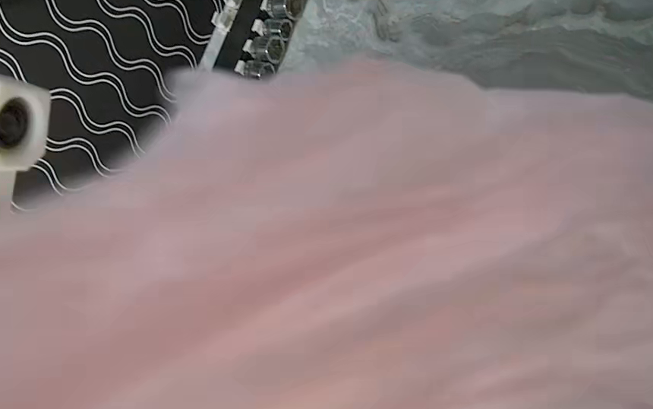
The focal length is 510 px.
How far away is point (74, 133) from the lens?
59.1 cm

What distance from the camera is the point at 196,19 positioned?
0.690m

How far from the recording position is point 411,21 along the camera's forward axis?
1.538 ft

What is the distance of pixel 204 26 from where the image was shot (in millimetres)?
702

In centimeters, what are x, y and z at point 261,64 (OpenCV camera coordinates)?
(-7.2, -13.6, 54.2)

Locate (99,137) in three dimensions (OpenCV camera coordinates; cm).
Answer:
(-28.9, -7.9, 61.8)

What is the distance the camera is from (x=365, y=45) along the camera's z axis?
0.488 m

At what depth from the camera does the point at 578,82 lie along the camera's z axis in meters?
0.373

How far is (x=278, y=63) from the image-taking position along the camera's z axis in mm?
544

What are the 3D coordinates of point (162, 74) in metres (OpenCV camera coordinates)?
(-0.222, -0.160, 0.666)

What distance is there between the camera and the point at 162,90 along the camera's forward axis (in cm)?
67.1

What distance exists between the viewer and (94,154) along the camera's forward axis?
2.021 ft
